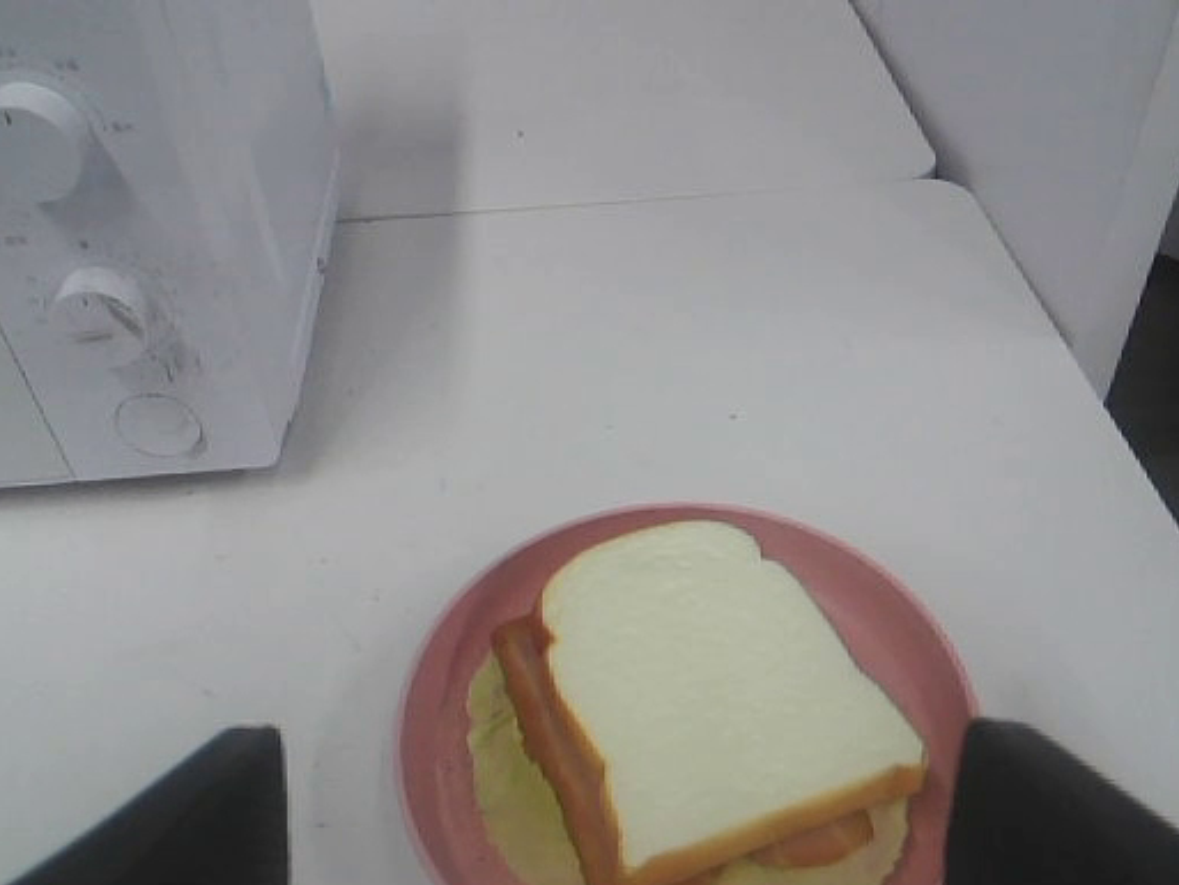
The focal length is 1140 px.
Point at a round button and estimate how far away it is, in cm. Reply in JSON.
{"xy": [162, 426], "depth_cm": 51.1}
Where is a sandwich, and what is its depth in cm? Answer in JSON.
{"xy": [676, 711], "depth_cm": 38.4}
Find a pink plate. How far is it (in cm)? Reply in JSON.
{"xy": [881, 621], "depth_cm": 45.1}
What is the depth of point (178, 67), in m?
0.429
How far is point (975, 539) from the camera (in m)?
0.510
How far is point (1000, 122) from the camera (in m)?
0.674
